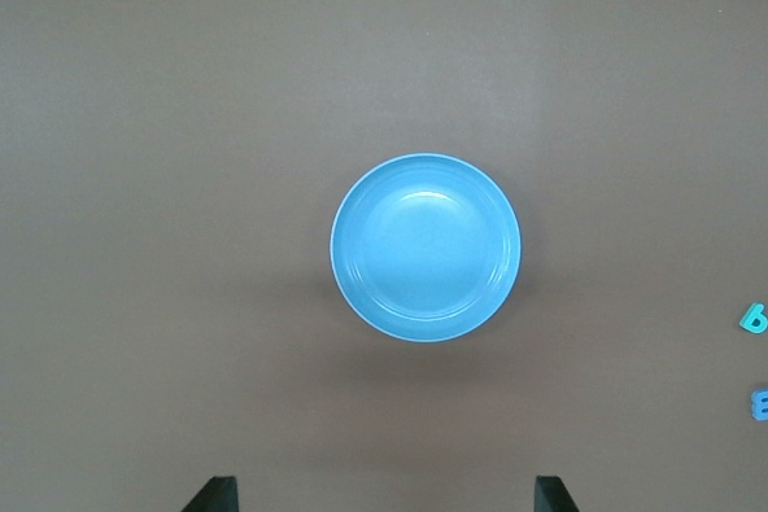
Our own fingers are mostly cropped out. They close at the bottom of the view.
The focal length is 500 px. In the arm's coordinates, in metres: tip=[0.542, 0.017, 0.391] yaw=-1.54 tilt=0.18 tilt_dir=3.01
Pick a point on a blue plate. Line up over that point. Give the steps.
Blue plate: pixel (424, 232)
Where the gripper would land: (419, 259)
Gap right in the picture ≈ 0.006 m
Gap up in the picture ≈ 0.029 m
Picture right, in the arm's axes = (cos(yaw), sin(yaw)) = (cos(-1.54), sin(-1.54)) = (0.031, -1.000)
Picture up, in the arm's axes = (-sin(yaw), cos(yaw)) = (1.000, 0.031)
Move = gap right * picture right + gap up * picture up = 0.006 * (0.031, -1.000) + 0.029 * (1.000, 0.031) = (0.029, -0.005) m
Target = tip + move = (0.542, 0.017) + (0.029, -0.005) = (0.571, 0.012) m
Distance to move = sqrt(0.029^2 + (-0.005)^2) = 0.029 m
Lined up to begin with (within 0.02 m)? 0.029 >= 0.02, so no
